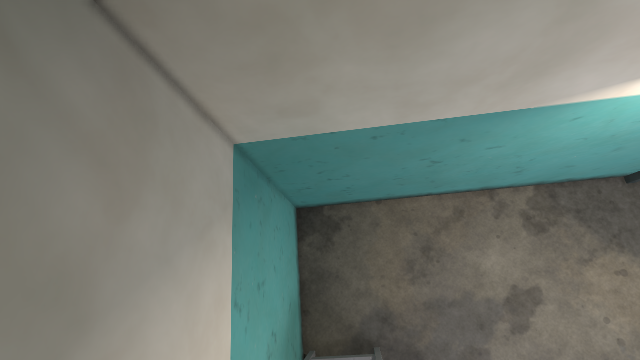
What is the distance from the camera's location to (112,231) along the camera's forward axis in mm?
657

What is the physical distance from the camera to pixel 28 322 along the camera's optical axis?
475 millimetres

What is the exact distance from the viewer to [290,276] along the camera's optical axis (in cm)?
226.8

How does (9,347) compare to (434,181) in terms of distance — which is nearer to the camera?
(9,347)

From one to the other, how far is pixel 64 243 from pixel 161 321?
34.6cm

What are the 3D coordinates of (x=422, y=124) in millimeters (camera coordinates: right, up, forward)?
(451, 244, 1359)

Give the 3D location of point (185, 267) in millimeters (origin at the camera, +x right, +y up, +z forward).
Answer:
(-399, -260, 917)

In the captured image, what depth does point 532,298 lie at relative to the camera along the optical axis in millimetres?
2347

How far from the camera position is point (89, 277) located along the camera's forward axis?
23.22 inches

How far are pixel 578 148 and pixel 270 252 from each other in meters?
1.897

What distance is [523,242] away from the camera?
8.100 ft

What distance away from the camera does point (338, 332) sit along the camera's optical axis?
8.029 feet

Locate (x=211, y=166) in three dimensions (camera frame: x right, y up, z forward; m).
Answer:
(-0.408, 0.051, 1.162)

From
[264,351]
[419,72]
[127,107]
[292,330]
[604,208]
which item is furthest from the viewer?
[604,208]

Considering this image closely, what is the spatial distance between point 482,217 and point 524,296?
2.130 feet

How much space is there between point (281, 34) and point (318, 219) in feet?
6.769

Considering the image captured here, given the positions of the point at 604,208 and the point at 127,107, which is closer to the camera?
the point at 127,107

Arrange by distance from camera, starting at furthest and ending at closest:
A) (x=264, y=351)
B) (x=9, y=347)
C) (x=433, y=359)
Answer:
(x=433, y=359) > (x=264, y=351) > (x=9, y=347)

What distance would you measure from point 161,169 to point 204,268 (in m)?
0.373

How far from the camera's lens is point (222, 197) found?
48.45 inches

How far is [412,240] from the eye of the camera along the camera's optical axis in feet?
8.466

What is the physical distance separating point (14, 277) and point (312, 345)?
233.2 cm

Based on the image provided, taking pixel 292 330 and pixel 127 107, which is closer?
pixel 127 107
